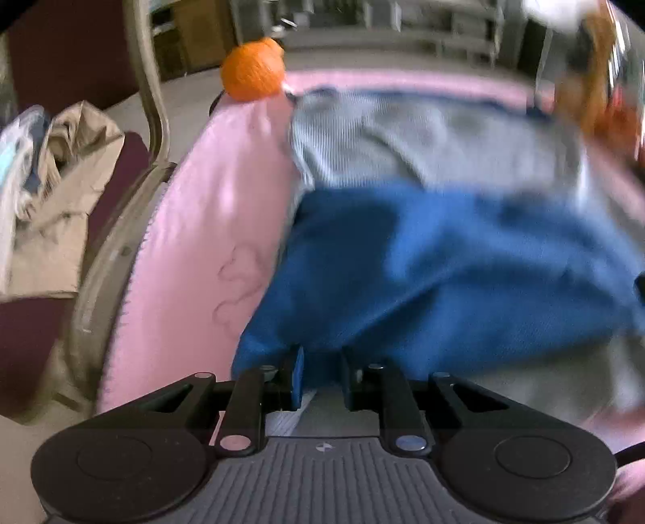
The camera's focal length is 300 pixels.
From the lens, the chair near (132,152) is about 27.0 centimeters away.
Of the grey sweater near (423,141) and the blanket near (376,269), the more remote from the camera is the grey sweater.
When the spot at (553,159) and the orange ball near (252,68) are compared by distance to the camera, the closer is the spot at (553,159).
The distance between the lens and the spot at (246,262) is 20.8 centimeters.
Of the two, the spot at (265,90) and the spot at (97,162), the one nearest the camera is the spot at (97,162).
